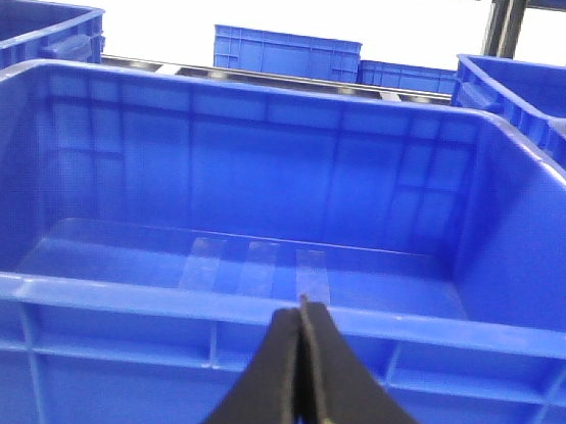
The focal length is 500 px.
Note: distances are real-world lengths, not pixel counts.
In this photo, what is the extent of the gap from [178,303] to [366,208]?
1.138 feet

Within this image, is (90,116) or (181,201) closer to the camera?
(90,116)

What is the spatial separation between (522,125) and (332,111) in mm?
204

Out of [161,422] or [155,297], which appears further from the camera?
[161,422]

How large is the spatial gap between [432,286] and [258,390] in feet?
1.432

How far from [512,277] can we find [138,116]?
34.9cm

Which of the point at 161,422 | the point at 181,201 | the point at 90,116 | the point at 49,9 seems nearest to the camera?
the point at 161,422

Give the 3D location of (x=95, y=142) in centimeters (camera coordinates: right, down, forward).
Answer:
(-17.9, -6.6, 48.4)

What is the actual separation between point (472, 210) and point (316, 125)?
0.546 ft

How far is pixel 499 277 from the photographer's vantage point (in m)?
0.401

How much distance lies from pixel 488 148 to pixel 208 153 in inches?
10.13

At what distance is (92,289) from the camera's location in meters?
0.187

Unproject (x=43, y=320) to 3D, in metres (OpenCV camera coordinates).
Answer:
(-0.090, 0.041, 0.192)

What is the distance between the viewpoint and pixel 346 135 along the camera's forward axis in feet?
1.548

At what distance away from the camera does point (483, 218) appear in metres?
0.442

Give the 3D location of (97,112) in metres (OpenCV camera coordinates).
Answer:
(-0.172, -0.092, 0.471)

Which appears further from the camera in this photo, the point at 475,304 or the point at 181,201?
the point at 181,201

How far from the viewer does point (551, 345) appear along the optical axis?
0.187 meters

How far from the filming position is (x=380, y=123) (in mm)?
466

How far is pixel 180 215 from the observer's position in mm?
517

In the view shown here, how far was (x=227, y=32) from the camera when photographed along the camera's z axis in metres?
1.443

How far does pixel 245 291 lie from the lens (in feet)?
1.486

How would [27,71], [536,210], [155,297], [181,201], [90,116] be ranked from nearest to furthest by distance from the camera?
1. [155,297]
2. [536,210]
3. [27,71]
4. [90,116]
5. [181,201]
